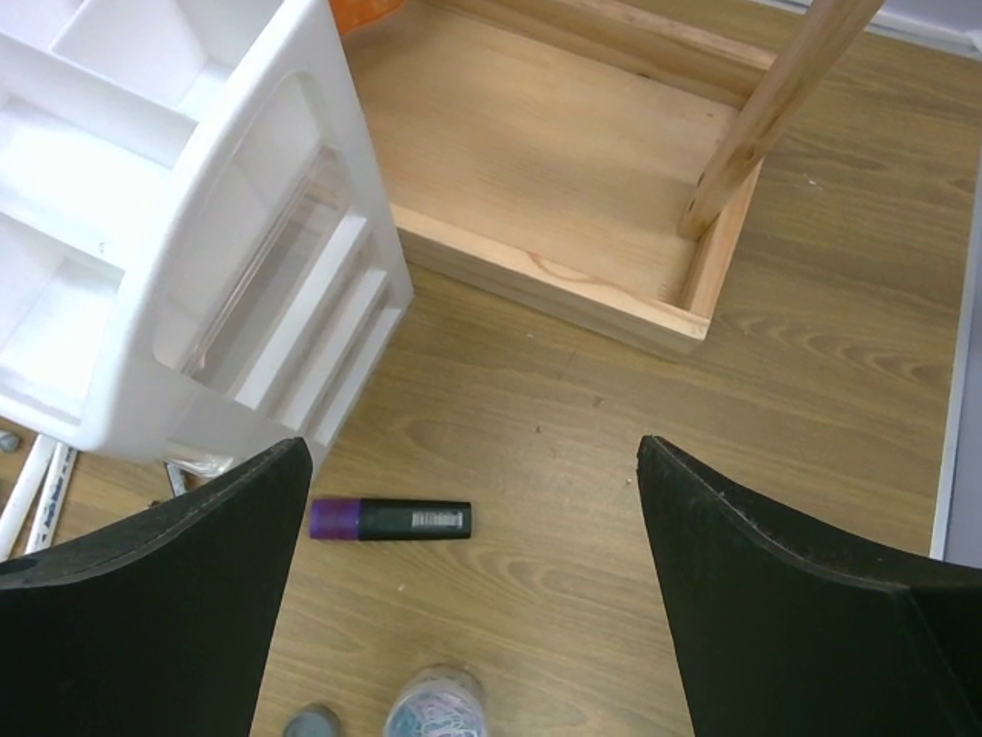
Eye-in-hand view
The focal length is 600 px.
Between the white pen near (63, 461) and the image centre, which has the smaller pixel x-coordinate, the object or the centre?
the object

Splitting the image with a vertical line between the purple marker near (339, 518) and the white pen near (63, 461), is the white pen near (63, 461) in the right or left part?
left

